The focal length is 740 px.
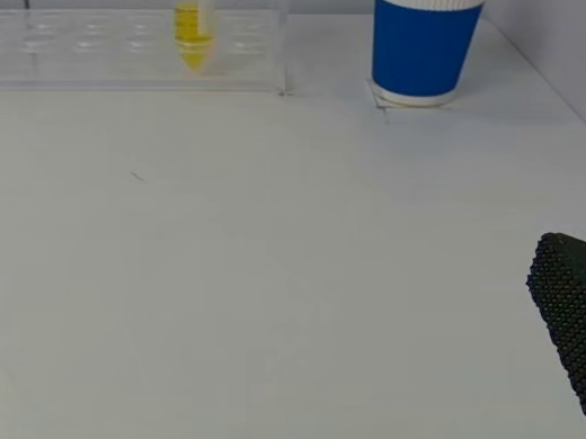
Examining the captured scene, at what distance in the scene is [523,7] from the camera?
0.626 metres

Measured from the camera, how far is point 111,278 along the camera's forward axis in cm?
34.5

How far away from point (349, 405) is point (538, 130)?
0.291 metres

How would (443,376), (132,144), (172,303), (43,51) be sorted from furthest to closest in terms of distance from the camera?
1. (43,51)
2. (132,144)
3. (172,303)
4. (443,376)

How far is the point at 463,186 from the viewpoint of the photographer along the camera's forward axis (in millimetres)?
442

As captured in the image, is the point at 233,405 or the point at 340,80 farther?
the point at 340,80

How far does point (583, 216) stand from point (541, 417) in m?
0.161

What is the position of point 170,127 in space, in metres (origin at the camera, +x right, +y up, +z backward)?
(-0.081, 0.059, -0.479)

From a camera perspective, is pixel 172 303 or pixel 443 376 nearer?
pixel 443 376

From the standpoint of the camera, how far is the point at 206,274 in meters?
0.353

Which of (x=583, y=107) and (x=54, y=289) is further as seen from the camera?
(x=583, y=107)

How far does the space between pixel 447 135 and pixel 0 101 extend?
0.990 ft

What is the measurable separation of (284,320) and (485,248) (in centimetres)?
12.1

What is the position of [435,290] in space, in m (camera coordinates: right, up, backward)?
(0.066, -0.035, -0.356)

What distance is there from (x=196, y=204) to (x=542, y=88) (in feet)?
0.973

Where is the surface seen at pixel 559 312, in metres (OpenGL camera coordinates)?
(0.042, -0.015, -0.123)

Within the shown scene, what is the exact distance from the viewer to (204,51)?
521 millimetres

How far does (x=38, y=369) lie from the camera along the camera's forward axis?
0.290 meters

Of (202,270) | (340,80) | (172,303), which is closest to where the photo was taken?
(172,303)

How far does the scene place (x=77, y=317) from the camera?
0.319 m

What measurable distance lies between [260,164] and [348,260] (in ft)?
0.341

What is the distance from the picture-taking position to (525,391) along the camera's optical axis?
0.998 ft

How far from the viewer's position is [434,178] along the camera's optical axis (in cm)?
44.7
